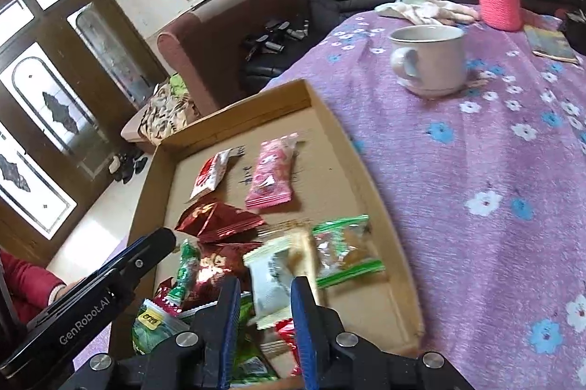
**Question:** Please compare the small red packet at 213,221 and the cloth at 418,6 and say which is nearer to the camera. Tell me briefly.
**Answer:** The small red packet is the nearer one.

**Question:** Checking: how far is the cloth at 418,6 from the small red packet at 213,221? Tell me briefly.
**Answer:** I'd say 50 centimeters.

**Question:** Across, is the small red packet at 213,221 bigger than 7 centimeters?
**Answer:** no

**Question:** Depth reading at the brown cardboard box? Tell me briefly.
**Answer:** Close to 23 centimeters.

